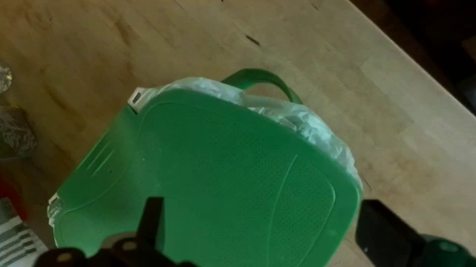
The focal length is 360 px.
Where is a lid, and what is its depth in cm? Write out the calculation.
Pixel: (260, 195)
Edge pixels: (84, 160), (349, 224)
Apparent size = sqrt((349 - 84)^2 + (224 - 160)^2) = 273 px
Physical size ≈ 21.8 cm
Depth = focal length * physical size / apparent size = 360 * 21.8 / 273 = 28.7 cm
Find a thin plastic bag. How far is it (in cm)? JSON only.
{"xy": [288, 113], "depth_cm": 26.6}
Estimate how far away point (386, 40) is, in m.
0.415
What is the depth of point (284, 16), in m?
0.447
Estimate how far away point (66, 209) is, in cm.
32.6
